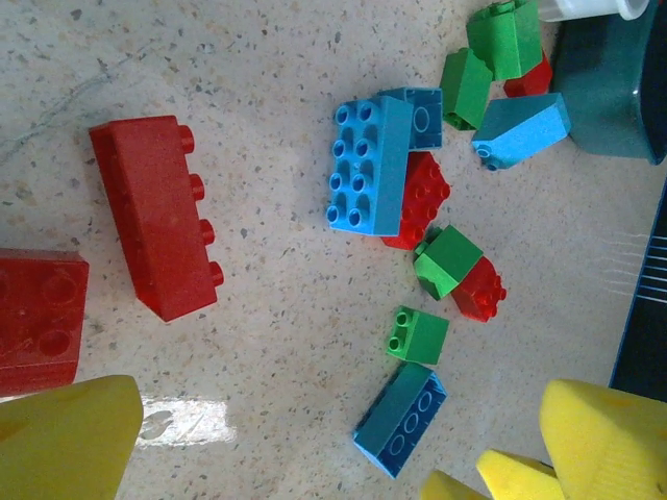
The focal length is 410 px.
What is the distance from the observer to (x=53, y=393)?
8.0 cm

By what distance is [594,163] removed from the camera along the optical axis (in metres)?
0.450

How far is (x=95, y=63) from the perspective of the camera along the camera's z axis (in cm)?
13.3

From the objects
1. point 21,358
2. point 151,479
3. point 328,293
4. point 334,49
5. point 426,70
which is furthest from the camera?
point 426,70

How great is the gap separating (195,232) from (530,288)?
1.161ft

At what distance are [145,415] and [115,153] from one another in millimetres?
106

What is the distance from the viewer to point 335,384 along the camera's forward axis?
9.18 inches

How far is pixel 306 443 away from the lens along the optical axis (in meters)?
0.226

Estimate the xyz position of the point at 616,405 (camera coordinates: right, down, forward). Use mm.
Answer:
(53, 29, 75)

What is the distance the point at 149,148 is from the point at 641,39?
339mm

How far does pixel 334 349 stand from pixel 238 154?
11.9 cm

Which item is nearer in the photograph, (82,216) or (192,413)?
(82,216)

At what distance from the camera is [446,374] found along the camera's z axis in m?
0.313

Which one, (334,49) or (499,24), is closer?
(334,49)

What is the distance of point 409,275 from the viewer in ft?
0.859

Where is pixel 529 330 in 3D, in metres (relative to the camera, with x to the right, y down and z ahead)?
(0.198, 0.082, 0.406)

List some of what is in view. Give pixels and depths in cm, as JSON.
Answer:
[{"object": "long red lego", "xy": [156, 219], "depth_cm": 12.4}]

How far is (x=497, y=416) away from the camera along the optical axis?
1.274 feet
